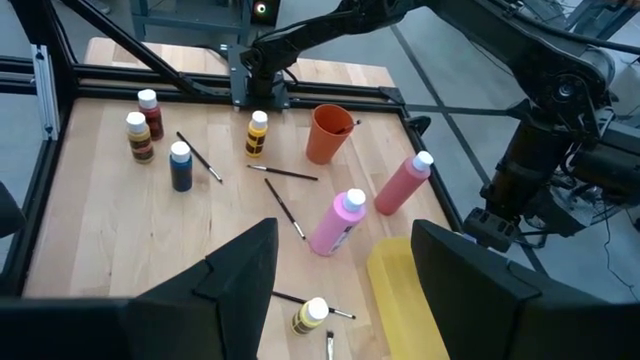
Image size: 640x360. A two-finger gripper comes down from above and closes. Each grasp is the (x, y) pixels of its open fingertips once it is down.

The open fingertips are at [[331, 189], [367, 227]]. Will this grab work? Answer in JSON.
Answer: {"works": true}

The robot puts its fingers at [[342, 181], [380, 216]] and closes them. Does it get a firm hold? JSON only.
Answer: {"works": false, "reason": "slips"}

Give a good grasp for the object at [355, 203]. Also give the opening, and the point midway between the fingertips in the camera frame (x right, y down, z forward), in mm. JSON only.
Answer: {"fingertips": [[328, 193], [368, 226]], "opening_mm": 75, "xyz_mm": [42, 47, 473]}

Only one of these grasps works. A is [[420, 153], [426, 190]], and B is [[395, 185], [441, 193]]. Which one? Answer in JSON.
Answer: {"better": "A", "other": "misses"}

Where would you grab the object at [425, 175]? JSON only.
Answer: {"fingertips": [[393, 163], [436, 173]]}

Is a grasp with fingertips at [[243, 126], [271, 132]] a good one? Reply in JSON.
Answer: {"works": true}

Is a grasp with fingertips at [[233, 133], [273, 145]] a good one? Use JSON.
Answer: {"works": false, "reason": "misses"}

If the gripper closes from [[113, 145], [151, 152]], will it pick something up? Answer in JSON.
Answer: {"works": false, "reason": "misses"}

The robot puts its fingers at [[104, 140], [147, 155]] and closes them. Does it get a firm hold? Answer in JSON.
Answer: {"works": false, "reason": "misses"}

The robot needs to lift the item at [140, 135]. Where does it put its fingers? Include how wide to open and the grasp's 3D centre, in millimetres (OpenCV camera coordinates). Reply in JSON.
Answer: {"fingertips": [[120, 134], [156, 130]], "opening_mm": 53, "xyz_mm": [-293, -74, 526]}

